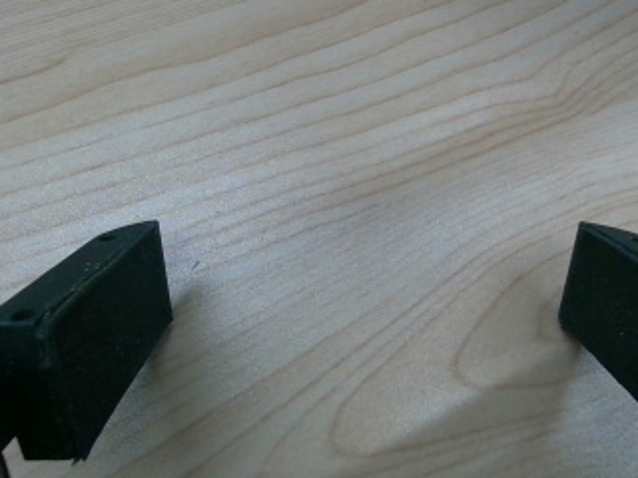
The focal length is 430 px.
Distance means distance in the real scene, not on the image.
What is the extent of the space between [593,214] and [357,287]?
0.207 ft

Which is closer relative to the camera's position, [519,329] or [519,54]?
[519,329]

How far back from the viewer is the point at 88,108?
0.123 meters

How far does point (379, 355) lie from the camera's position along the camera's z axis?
0.093 metres

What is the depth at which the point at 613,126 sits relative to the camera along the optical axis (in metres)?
0.118

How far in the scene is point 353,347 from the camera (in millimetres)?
94

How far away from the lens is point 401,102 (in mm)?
122

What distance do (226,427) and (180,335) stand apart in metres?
0.022

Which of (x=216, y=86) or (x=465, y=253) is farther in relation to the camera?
(x=216, y=86)

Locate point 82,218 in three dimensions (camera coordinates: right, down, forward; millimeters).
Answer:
(-59, -5, 108)

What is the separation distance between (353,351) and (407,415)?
0.017m

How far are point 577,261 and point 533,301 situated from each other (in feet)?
0.067

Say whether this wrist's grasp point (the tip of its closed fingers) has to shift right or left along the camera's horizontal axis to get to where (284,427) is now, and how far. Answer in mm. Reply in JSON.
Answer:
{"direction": "left", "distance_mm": 20}

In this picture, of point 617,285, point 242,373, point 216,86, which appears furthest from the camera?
point 216,86

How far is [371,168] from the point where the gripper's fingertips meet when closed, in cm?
2.5

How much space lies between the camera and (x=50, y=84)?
0.127 meters

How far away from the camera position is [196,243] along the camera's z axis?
105 mm

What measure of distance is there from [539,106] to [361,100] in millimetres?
51

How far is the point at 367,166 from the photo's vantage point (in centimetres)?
11.3

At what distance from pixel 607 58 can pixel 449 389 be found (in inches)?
4.45

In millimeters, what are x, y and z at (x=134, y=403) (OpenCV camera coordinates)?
(-38, 34, 90)

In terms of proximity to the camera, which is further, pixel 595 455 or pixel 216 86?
pixel 216 86

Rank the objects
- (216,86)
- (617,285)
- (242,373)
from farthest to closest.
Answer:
(216,86) > (242,373) > (617,285)

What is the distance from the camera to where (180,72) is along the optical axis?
12.8cm

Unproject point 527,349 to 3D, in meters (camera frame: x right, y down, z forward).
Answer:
(0.046, 0.024, 0.093)

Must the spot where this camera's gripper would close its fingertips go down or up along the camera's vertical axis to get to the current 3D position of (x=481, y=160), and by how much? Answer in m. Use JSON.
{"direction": "up", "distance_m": 0.027}

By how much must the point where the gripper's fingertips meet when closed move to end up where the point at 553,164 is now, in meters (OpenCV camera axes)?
(0.049, -0.026, 0.001)
